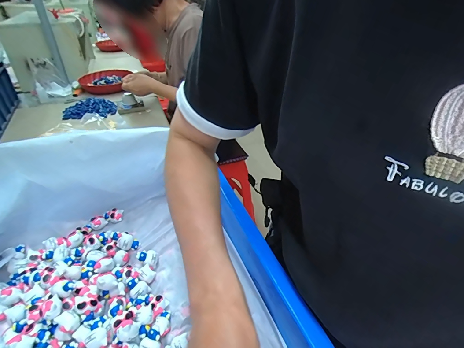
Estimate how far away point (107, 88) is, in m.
1.278
